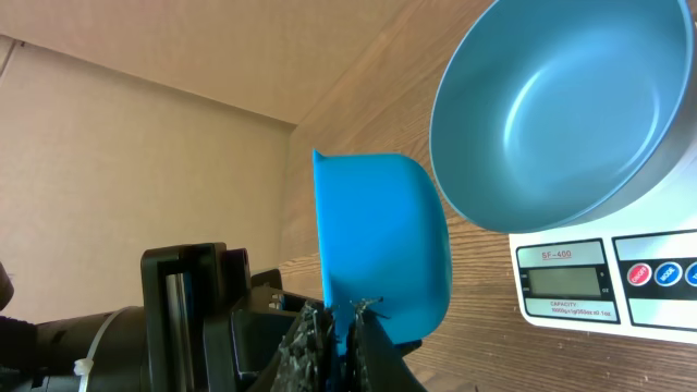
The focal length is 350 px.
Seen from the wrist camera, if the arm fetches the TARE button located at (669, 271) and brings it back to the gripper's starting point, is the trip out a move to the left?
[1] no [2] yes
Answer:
1
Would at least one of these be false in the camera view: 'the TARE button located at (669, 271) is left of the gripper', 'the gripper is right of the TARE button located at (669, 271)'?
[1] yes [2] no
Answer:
1
